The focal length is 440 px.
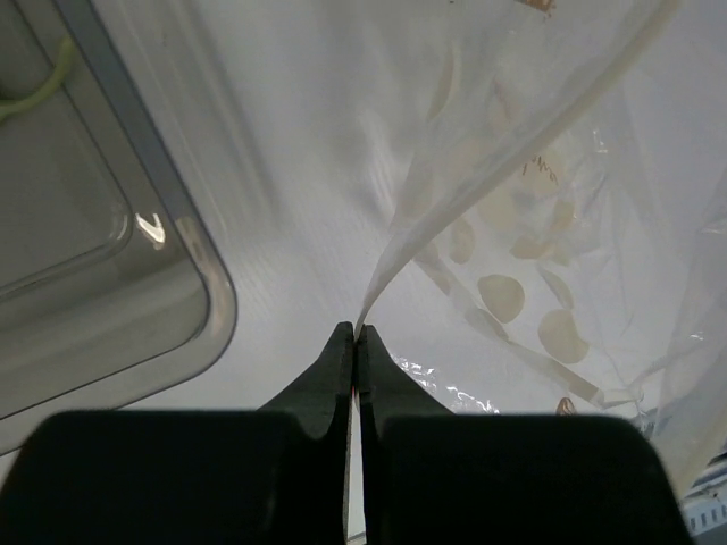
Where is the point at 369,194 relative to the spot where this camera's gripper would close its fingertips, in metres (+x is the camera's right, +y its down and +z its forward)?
(0.005, -0.072, 0.135)

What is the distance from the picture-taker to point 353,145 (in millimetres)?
273

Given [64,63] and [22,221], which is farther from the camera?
[22,221]

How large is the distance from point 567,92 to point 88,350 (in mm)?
355

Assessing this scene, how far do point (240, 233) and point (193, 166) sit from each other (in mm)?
48

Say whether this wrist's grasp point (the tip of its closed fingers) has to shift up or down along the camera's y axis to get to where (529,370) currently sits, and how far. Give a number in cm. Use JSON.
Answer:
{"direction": "down", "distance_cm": 5.4}

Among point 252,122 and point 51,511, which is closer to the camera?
point 51,511

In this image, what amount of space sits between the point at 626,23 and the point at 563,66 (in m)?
0.045

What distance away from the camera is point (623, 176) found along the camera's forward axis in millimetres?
304

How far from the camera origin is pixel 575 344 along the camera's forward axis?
34.1 cm

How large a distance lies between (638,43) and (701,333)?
23.2 cm

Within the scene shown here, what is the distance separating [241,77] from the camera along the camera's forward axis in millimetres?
253

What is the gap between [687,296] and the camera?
344 mm

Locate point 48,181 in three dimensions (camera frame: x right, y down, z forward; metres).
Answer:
(-0.186, -0.056, 0.257)

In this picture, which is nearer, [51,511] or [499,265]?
[51,511]

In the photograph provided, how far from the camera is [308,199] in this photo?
28.1cm

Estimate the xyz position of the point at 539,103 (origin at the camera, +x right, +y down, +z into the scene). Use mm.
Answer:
(110, -109, 278)

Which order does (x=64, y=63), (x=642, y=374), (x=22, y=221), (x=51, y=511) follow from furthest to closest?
(x=642, y=374) → (x=22, y=221) → (x=64, y=63) → (x=51, y=511)

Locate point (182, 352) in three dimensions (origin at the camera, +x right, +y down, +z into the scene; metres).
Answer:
(-0.088, 0.036, 0.211)

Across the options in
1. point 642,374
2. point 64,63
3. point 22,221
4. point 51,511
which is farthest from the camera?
point 642,374

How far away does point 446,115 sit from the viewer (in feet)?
0.901

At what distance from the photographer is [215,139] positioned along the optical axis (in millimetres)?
262

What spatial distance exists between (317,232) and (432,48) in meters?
0.131

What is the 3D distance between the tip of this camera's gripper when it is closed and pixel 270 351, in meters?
0.178

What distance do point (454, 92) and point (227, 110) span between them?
137 millimetres

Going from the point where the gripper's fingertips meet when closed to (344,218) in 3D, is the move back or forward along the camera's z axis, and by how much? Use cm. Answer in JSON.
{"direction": "forward", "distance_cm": 13.9}

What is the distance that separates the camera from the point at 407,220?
29.2cm
